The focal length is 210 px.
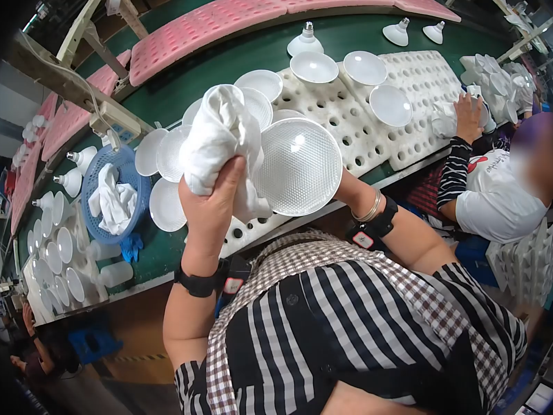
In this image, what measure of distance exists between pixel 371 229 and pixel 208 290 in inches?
10.98

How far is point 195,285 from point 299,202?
0.171 m

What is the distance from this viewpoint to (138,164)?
1.369 feet

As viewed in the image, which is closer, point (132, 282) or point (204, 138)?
point (204, 138)

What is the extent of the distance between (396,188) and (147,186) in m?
0.882

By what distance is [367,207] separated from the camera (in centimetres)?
31.4

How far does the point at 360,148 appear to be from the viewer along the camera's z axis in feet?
1.634

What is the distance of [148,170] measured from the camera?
0.419 meters

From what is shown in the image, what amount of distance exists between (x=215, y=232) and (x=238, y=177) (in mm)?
64

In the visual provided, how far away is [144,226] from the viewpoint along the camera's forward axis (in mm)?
528

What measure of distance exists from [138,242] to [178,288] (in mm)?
375

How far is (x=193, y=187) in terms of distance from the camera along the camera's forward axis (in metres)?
0.195

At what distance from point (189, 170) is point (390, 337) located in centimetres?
23.4

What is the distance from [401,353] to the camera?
117 mm

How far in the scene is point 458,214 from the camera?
0.407m

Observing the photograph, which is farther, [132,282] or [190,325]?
[132,282]

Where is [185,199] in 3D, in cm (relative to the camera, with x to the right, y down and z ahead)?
(-9.6, -0.8, 20.9)

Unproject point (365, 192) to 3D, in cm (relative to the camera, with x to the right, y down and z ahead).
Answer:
(13.9, -2.4, 31.2)

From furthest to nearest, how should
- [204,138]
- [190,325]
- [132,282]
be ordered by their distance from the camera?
1. [132,282]
2. [190,325]
3. [204,138]

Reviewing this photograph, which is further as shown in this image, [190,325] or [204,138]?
[190,325]

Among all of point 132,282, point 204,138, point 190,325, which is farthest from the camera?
point 132,282

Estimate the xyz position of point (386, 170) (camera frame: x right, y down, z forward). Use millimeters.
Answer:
(305, -103, 526)

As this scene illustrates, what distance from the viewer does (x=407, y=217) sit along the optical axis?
30.3 cm
